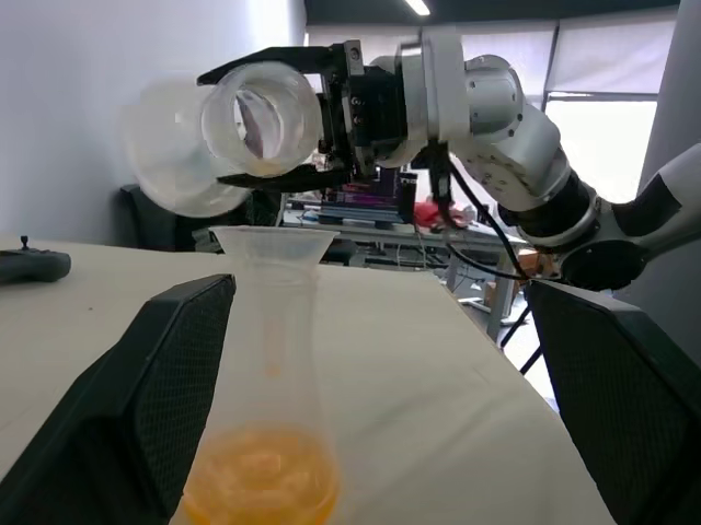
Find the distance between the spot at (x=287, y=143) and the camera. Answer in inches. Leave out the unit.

10

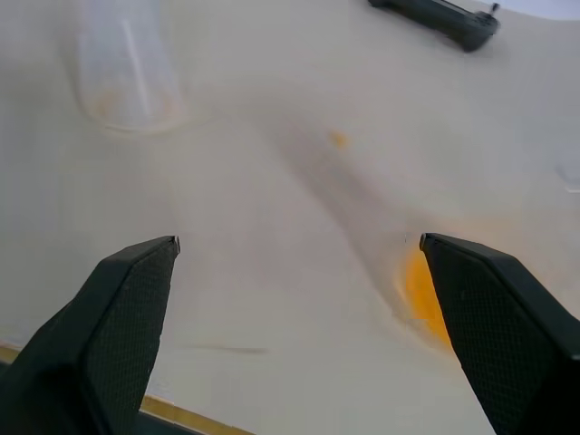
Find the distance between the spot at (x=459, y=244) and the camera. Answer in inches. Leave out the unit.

3

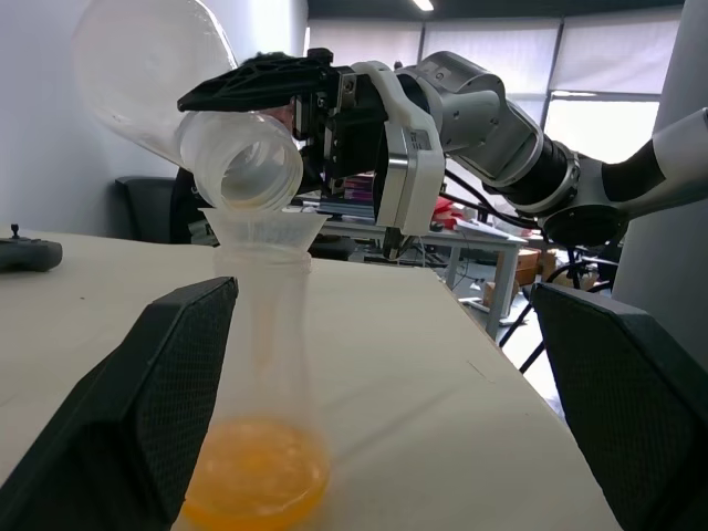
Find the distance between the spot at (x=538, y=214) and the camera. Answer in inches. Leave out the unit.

15

